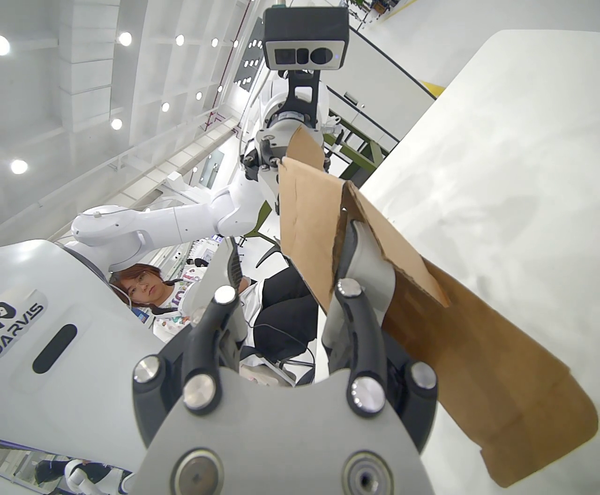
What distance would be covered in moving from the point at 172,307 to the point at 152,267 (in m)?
0.204

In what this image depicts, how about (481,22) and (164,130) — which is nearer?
(481,22)

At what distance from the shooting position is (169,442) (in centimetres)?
4.8

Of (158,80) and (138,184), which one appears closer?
(158,80)

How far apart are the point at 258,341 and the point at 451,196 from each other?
799 mm

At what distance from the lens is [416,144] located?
0.439 metres

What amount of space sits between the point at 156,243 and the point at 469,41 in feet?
6.370

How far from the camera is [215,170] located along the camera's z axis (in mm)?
6172

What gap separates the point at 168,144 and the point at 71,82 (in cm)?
255.0

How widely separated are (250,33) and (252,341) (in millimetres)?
7094

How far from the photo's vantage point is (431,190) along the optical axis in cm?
34.7

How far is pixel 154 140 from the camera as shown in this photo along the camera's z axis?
17.248 feet

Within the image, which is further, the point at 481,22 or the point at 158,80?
the point at 158,80

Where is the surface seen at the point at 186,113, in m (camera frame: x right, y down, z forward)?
(-2.881, -3.241, 5.721)

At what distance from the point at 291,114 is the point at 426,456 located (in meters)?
0.378

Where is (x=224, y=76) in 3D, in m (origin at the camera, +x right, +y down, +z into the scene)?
(-1.991, -4.441, 5.990)

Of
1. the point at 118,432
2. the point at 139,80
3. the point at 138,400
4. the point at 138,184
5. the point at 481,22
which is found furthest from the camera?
the point at 138,184

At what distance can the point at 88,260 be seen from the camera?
394mm

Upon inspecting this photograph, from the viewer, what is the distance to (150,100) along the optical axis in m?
4.507

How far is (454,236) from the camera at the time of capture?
10.89 inches

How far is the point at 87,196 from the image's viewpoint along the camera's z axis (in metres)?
4.295

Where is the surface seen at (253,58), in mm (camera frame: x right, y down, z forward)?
(-1101, -4606, 5550)

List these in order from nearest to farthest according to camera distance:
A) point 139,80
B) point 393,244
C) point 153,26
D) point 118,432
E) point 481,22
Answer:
1. point 393,244
2. point 118,432
3. point 481,22
4. point 153,26
5. point 139,80
